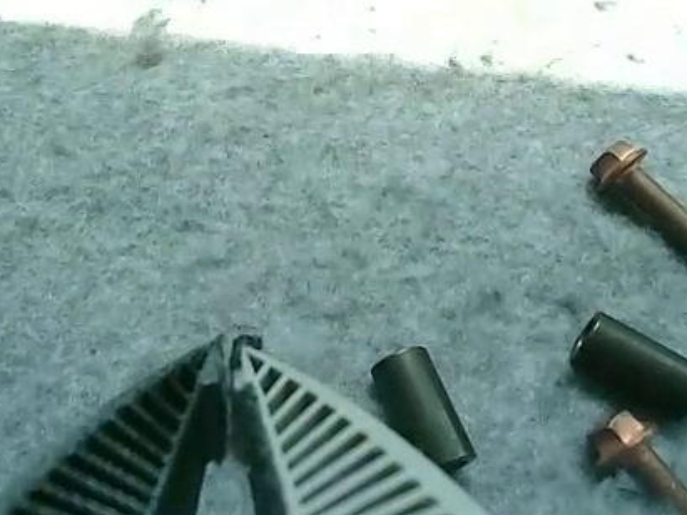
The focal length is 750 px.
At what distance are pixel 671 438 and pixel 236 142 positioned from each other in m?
0.167

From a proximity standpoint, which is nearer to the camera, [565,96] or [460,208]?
[460,208]

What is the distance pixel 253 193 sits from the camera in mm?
260

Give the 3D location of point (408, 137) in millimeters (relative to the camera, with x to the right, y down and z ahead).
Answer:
(24, -44, 278)

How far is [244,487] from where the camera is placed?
8.30 inches

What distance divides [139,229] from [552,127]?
0.155 m

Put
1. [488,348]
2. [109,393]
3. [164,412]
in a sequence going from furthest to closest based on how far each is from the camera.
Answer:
[488,348], [109,393], [164,412]

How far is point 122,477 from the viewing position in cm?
9.6

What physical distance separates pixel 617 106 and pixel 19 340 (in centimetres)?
23.0

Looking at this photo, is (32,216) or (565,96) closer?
(32,216)

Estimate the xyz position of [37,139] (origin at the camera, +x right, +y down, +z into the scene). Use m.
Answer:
(-0.110, -0.042, 0.261)

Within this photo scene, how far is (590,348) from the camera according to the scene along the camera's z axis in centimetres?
23.1

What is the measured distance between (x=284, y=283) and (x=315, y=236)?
0.067 feet

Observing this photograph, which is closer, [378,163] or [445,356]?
[445,356]

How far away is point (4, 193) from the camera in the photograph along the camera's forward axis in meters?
0.249

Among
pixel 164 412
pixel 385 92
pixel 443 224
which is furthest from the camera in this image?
pixel 385 92

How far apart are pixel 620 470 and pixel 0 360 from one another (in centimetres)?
18.4

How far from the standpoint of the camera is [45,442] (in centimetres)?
21.0

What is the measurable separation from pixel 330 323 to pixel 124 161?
0.094m

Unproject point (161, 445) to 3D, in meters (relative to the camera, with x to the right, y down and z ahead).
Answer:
(-0.025, 0.026, 0.104)

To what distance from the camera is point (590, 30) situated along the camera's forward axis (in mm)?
315

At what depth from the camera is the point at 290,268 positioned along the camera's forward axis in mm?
246

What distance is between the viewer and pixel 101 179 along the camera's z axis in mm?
256
